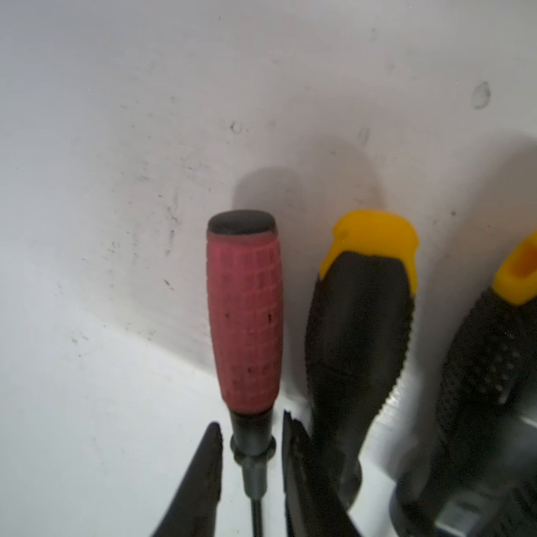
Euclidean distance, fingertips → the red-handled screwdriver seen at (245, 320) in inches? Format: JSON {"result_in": 1.7}
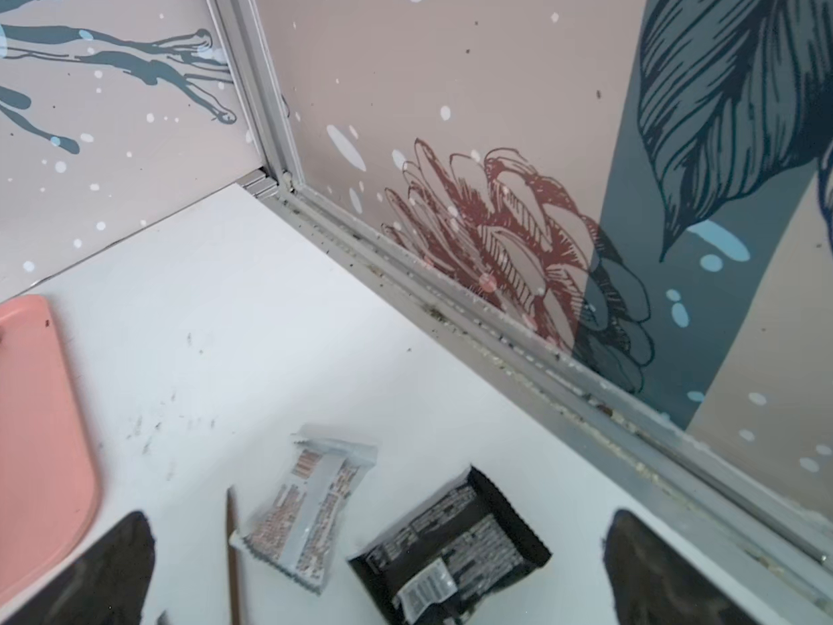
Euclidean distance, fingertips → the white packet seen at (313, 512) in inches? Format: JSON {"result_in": 6.6}
